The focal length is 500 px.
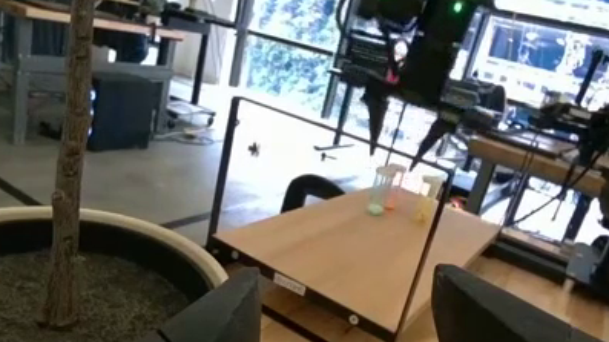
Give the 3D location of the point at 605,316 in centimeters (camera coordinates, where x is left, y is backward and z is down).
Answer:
(-37.9, -61.4, 18.4)

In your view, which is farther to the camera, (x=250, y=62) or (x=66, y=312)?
(x=250, y=62)

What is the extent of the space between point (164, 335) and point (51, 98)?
139.76 inches

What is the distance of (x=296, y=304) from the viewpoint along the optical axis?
1.528 feet

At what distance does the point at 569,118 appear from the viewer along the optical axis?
2061 mm

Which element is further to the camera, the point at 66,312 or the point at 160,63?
the point at 160,63

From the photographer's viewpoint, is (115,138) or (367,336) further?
(115,138)

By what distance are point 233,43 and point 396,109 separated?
434.7 centimetres

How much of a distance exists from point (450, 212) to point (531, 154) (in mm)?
1334

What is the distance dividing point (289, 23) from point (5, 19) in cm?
232.5

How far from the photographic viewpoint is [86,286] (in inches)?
8.59

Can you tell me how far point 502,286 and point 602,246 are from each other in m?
0.243

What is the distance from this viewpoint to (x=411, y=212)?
70.0cm

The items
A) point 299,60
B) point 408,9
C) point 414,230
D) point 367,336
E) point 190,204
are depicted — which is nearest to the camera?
point 367,336

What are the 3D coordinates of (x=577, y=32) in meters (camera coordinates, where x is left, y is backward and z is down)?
(-1.959, -3.627, -0.986)

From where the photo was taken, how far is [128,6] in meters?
3.404

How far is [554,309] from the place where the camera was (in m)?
0.603

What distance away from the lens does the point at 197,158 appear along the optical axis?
11.568ft

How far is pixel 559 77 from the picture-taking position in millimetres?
3685

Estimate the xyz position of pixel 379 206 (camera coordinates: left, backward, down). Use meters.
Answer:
(-0.102, -0.674, 0.049)

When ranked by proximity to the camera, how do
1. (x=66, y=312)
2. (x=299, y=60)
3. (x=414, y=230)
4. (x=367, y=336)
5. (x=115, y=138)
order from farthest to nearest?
(x=299, y=60)
(x=115, y=138)
(x=414, y=230)
(x=367, y=336)
(x=66, y=312)

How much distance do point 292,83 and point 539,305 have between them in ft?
13.672

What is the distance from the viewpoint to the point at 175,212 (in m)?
2.555
